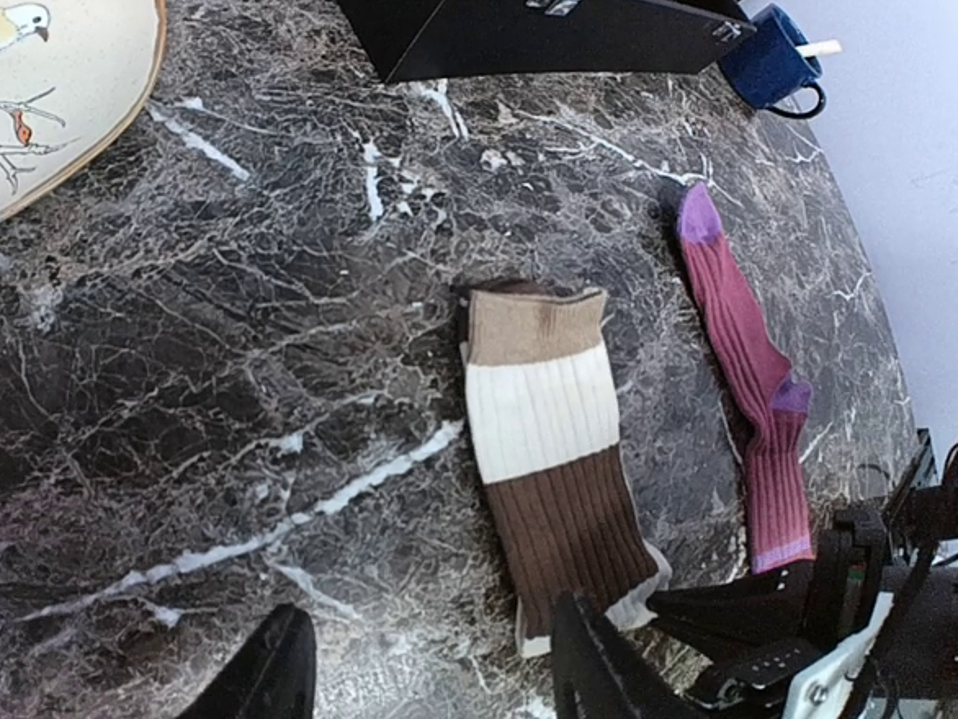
Which vertical direction in the frame gets the bird-painted plate located at (40, 28) over to the magenta sock located at (774, 401)?
Down.

In terms of the image's left and right, which way does the magenta sock located at (774, 401) go to reach the bird-painted plate located at (40, 28)?
Left.

Moving forward 4.1 in, would the gripper's fingertips stop short of the magenta sock located at (774, 401)?
Yes.

In camera depth, does carrying the bird-painted plate located at (40, 28) to the magenta sock located at (774, 401) take it farther from the lens or closer to the lens?
Farther.

